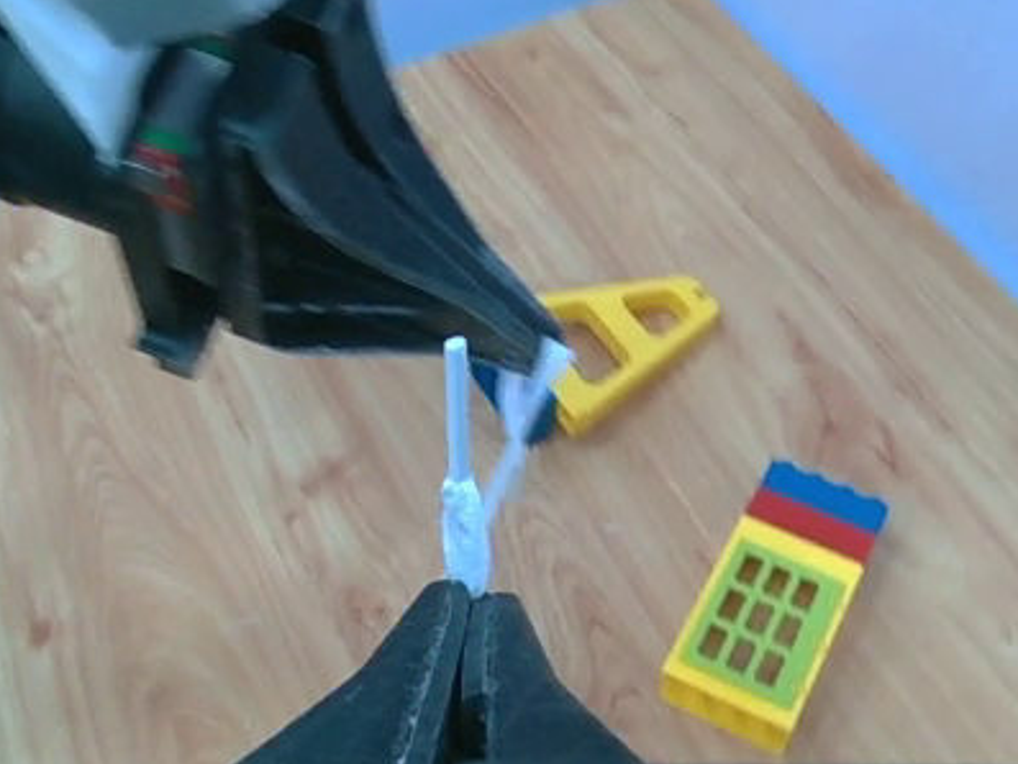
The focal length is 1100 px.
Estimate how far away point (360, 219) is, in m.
0.25
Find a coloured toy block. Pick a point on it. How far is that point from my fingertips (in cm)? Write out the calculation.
Where the fingertips would meet: at (470, 609), depth ≈ 14.9 cm
Coloured toy block: at (739, 672), depth ≈ 50.6 cm
Forward = object depth - fingertip depth = 50.6 - 14.9 = 35.7 cm
Right of the fingertips ≈ 10.9 cm
Down from the fingertips ≈ 7.3 cm
Total distance = √(forward² + right² + down²) = √(35.7² + 10.9² + 7.3²) = 38.0 cm
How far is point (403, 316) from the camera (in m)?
0.29
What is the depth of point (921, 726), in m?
0.52
